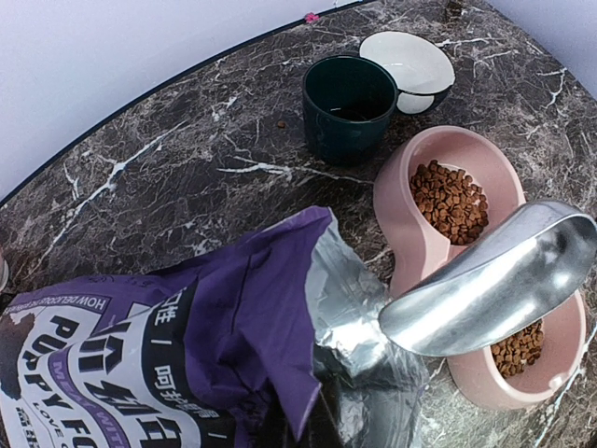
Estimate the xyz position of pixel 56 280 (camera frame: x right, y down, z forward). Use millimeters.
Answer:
(-274, 64, 301)

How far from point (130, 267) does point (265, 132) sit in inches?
8.29

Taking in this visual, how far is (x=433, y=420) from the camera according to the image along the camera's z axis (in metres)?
0.241

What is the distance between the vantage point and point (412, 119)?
35.5cm

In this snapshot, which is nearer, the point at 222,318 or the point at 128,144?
the point at 222,318

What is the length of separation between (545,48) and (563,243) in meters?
0.615

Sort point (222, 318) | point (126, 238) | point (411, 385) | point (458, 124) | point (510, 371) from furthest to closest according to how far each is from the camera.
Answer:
point (458, 124)
point (126, 238)
point (510, 371)
point (411, 385)
point (222, 318)

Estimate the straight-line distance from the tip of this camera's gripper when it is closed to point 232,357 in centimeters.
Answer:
2.4

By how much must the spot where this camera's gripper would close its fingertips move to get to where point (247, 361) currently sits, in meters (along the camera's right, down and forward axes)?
(-0.016, -0.011, 0.002)

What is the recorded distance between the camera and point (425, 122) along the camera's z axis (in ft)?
1.158

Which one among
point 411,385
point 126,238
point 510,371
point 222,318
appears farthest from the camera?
point 126,238

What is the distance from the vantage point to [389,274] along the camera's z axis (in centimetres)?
29.3

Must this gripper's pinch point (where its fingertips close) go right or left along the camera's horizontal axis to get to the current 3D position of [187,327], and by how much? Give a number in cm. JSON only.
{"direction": "left", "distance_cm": 3.9}

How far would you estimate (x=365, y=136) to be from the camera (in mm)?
275

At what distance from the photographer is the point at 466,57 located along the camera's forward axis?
0.398m

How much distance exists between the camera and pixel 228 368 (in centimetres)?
9.7

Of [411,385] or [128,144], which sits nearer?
[411,385]

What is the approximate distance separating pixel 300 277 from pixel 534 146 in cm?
42.2

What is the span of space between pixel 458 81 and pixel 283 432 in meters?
0.468

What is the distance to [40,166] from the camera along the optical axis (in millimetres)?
379

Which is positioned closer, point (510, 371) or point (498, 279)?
point (498, 279)

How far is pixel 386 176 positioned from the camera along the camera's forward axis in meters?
0.293

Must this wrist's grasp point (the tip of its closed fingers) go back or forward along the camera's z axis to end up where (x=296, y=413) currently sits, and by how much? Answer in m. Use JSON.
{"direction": "back", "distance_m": 0.023}

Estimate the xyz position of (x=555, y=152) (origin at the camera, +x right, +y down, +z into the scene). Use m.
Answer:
(0.373, -0.102, 0.335)

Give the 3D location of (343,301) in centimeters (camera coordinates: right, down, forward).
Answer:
(2.8, 4.0, 16.5)

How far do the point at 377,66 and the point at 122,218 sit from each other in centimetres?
31.2

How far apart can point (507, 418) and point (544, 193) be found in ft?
0.882
